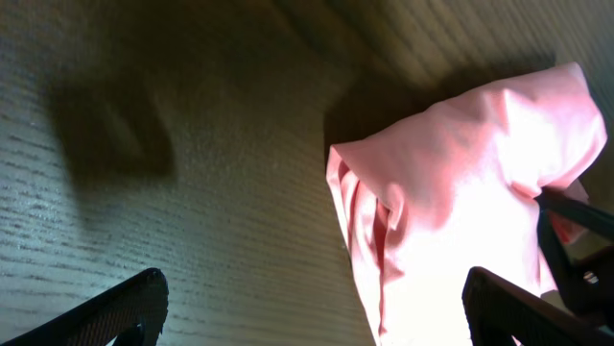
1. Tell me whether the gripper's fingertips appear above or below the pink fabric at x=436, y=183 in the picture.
below
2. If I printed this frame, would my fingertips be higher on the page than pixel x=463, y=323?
yes
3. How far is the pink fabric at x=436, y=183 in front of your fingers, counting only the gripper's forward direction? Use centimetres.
5.2 centimetres
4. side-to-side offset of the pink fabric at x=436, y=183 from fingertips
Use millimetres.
57 millimetres to the right
